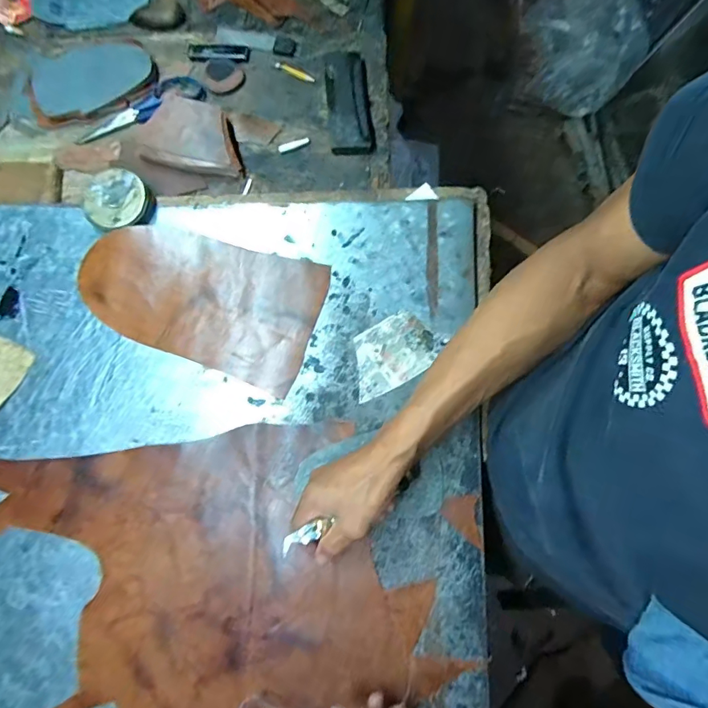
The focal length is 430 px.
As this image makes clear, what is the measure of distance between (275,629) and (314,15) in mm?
801

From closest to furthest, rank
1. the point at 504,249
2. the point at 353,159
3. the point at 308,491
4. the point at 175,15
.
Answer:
the point at 308,491 → the point at 353,159 → the point at 175,15 → the point at 504,249

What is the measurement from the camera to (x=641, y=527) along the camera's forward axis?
264 mm

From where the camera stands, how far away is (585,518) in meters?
0.301

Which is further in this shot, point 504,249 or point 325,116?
point 504,249

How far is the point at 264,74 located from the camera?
0.591 meters

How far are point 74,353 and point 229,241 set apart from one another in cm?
22.0

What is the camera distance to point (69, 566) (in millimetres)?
452

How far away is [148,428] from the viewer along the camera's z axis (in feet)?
1.577

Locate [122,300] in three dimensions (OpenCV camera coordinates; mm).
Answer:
(-272, -63, 506)

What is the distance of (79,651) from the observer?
43.5cm

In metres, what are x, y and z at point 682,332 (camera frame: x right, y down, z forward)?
(0.158, -0.010, 0.207)

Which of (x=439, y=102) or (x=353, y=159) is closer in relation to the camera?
(x=353, y=159)

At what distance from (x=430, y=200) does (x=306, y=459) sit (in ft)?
1.082

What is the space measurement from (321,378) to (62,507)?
0.309 meters

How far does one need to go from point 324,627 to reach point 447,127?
1.651 m

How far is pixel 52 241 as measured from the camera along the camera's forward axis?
0.527 meters

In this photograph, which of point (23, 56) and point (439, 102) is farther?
point (439, 102)

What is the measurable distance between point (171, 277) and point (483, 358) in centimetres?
37.1

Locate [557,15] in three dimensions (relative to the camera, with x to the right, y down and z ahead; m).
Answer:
(0.616, -1.024, 1.304)

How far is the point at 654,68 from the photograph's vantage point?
1.346 metres

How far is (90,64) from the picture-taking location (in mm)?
582

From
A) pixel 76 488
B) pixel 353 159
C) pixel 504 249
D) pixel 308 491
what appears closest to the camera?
pixel 308 491
